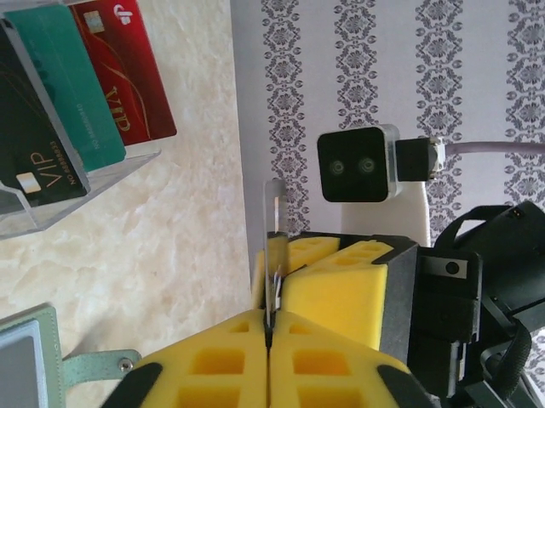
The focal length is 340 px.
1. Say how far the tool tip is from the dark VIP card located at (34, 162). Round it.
roughly 16 centimetres
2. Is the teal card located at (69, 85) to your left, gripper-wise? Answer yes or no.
yes
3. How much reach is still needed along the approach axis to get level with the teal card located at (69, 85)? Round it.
roughly 12 centimetres
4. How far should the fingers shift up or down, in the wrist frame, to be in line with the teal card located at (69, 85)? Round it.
up: 5 centimetres
